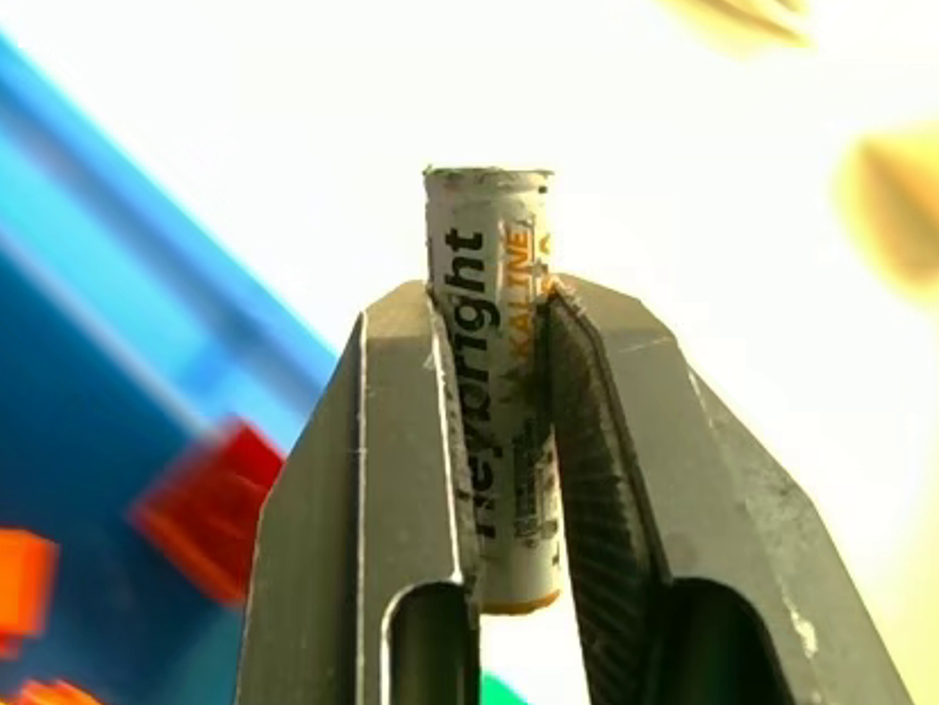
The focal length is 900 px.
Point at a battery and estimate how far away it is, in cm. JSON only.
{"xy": [489, 276], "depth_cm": 9.2}
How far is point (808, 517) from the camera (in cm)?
6.2
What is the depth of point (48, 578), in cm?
18.4
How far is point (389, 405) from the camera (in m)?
0.071
